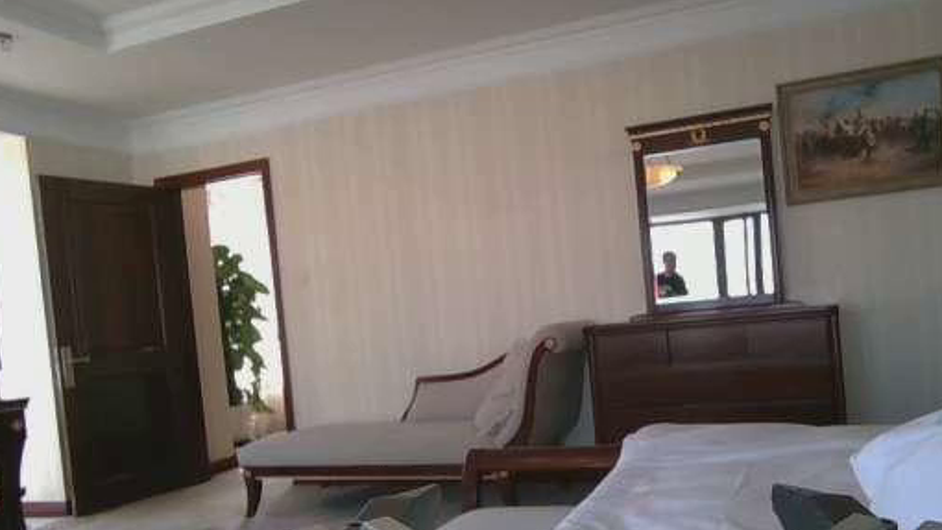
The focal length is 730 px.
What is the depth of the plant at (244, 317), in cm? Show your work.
Real span ≈ 107.2 cm
Endpoints: (238, 253), (254, 407)
Apparent span = √((254 - 238)² + (407 - 253)²) = 155 px
Distance = focal length × real span / apparent span = 730 × 107.2 / 155 = 504.9 cm
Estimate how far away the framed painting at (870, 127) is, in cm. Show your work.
Real span ≈ 59.2 cm
Endpoints: (863, 71), (878, 192)
Apparent span = √((878 - 863)² + (192 - 71)²) = 122 px
Distance = focal length × real span / apparent span = 730 × 59.2 / 122 = 354.2 cm
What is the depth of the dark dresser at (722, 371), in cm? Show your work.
Real span ≈ 113.4 cm
Endpoints: (592, 382), (841, 362)
Apparent span = √((841 - 592)² + (382 - 362)²) = 250 px
Distance = focal length × real span / apparent span = 730 × 113.4 / 250 = 331.1 cm
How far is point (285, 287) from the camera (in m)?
4.58
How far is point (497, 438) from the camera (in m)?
3.39
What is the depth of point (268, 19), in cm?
346.7
